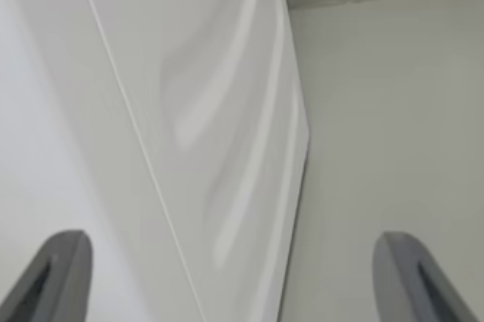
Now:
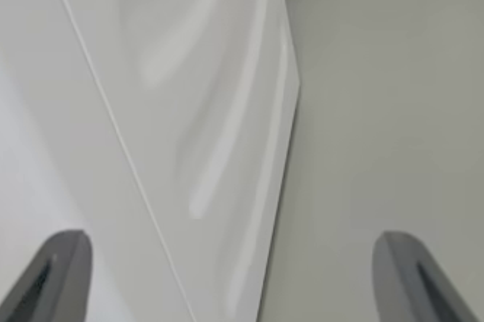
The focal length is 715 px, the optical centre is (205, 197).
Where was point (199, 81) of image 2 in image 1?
[223, 139]
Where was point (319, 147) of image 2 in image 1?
[328, 195]
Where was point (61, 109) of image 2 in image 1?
[113, 170]
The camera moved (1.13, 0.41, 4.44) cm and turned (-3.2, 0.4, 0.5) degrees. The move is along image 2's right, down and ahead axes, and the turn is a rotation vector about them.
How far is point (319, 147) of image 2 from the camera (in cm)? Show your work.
Match in image 1: (328, 195)
Lens distortion: small
With the camera's turn undone = (328, 195) rotated by (3.2, -0.4, -0.5) degrees = (323, 154)
Shift in y = 154 − 147 = 7 px, too small to triangulate
Depth by eye ≈ 70.7 cm
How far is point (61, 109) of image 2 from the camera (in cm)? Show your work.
Match in image 1: (113, 170)
Lens distortion: small
With the camera's turn undone = (113, 170) rotated by (3.2, -0.4, -0.5) degrees = (107, 131)
Shift in x = 107 − 61 = 46 px
Pixels from centre = 107 − 205 = -98 px
Depth = (focal length × move right − pixels from centre × move ahead) ÷ shift = (715 × 1.13 − (-98) × 4.44) ÷ 46 = (807.95 − (-435.12)) ÷ 46 = 1243.07 ÷ 46 = 27.0 cm
